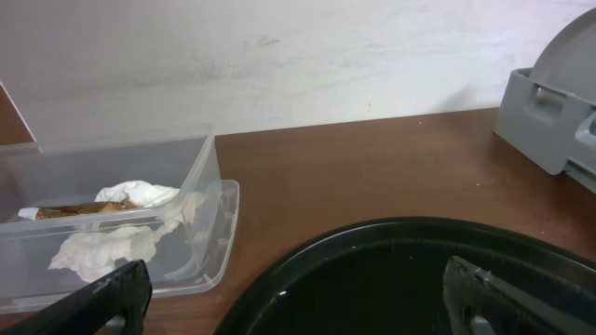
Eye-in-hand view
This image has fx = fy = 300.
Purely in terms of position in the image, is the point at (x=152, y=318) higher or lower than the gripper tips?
lower
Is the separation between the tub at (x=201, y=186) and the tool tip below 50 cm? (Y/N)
Y
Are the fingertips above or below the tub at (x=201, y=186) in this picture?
below
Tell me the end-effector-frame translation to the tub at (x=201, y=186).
left 10.1 cm, then down 8.4 cm, then forward 20.3 cm
